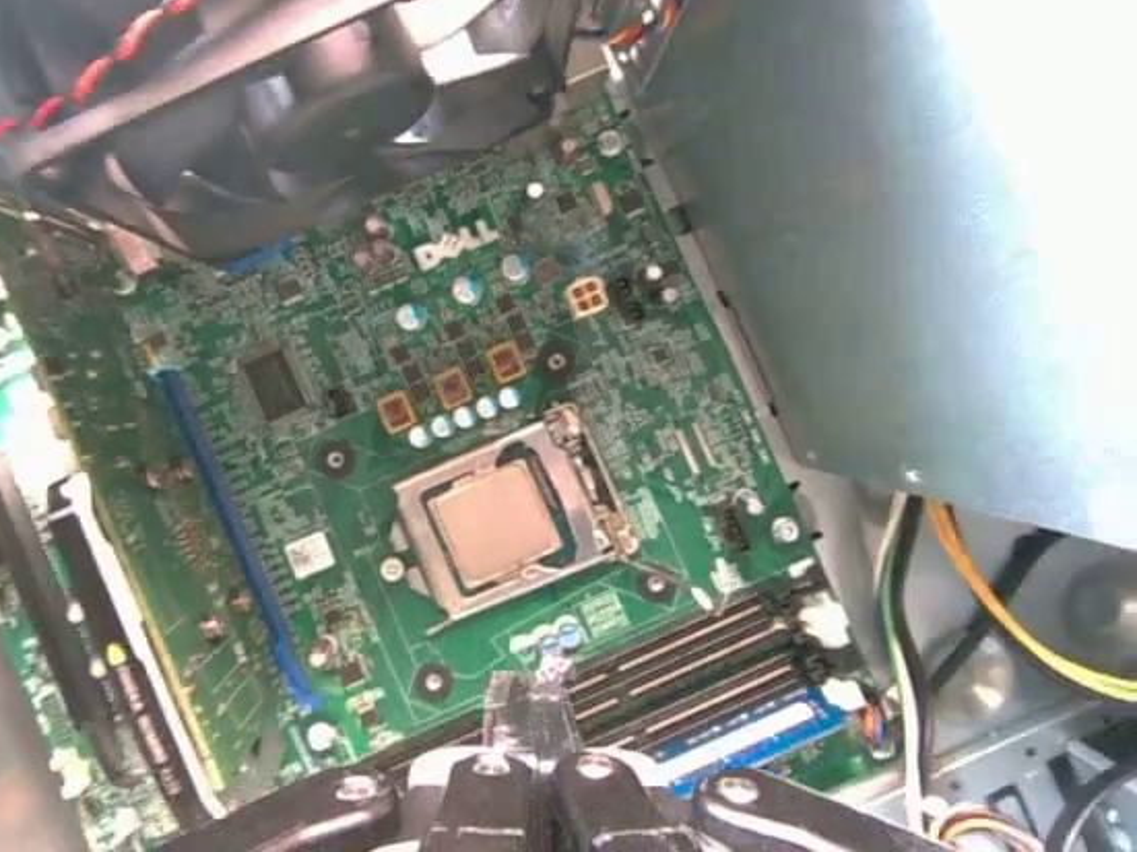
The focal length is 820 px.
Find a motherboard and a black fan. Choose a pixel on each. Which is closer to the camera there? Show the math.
Motherboard: pixel (409, 454), depth ≈ 25.6 cm
Black fan: pixel (397, 38), depth ≈ 14.9 cm
Compare the depths: 14.9 < 25.6
Closer to the camera: black fan
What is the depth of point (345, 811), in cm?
9.5
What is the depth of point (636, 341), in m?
0.256
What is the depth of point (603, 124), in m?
0.258
